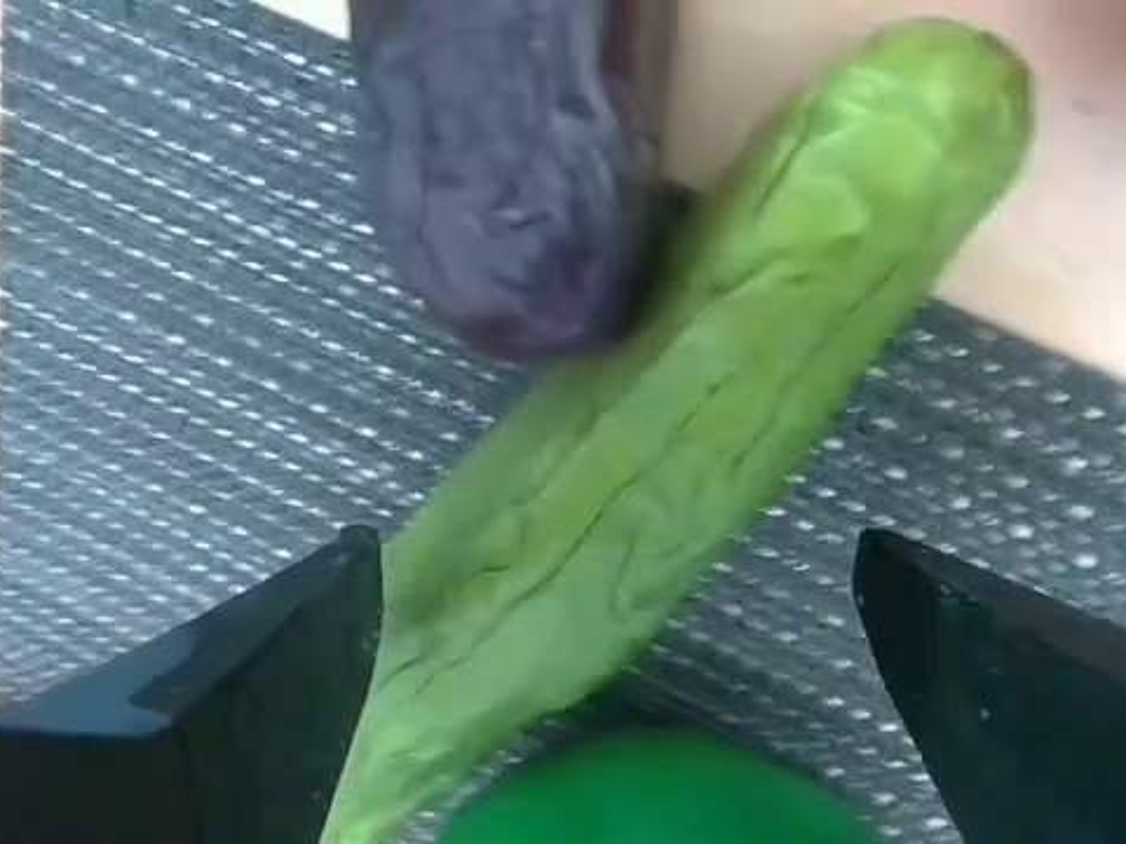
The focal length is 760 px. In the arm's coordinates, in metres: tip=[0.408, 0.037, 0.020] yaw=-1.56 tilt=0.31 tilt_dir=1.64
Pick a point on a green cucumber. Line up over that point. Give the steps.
Green cucumber: at (552, 552)
Where the gripper would land: (633, 556)
Offset right in the image: about -0.010 m
Offset up in the image: about 0.004 m
Image right, in the arm's axes = (cos(yaw), sin(yaw)) = (cos(-1.56), sin(-1.56)) = (0.011, -1.000)
Image up, in the arm's axes = (-sin(yaw), cos(yaw)) = (1.000, 0.011)
Move = offset right * image right + offset up * image up = -0.010 * (0.011, -1.000) + 0.004 * (1.000, 0.011) = (0.004, 0.010) m
Target = tip + move = (0.408, 0.037) + (0.004, 0.010) = (0.412, 0.047) m
Distance to move = sqrt(0.004^2 + 0.010^2) = 0.011 m
Lined up before the move (within 0.02 m)? 0.011 < 0.02, so yes
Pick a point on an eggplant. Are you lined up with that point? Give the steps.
Eggplant: at (514, 85)
Where the gripper would land: (633, 556)
Offset right in the image: about -0.014 m
Offset up in the image: about 0.061 m
Image right, in the arm's axes = (cos(yaw), sin(yaw)) = (cos(-1.56), sin(-1.56)) = (0.011, -1.000)
Image up, in the arm's axes = (-sin(yaw), cos(yaw)) = (1.000, 0.011)
Move = offset right * image right + offset up * image up = -0.014 * (0.011, -1.000) + 0.061 * (1.000, 0.011) = (0.061, 0.015) m
Target = tip + move = (0.408, 0.037) + (0.061, 0.015) = (0.469, 0.052) m
Distance to move = sqrt(0.061^2 + 0.015^2) = 0.063 m
Lined up (within 0.02 m)? 0.063 >= 0.02, so no
